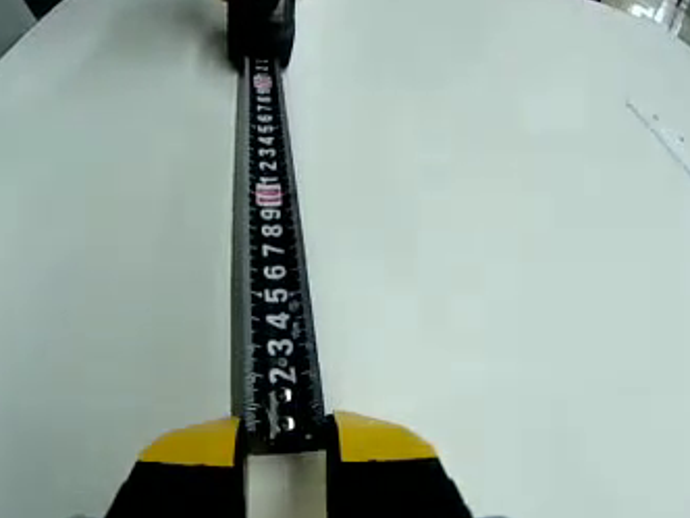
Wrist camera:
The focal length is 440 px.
Let's figure out how wide the tape measure at x=281, y=408 is. -> 2.5 cm
The tape measure at x=281, y=408 — depth? -> 11.9 cm
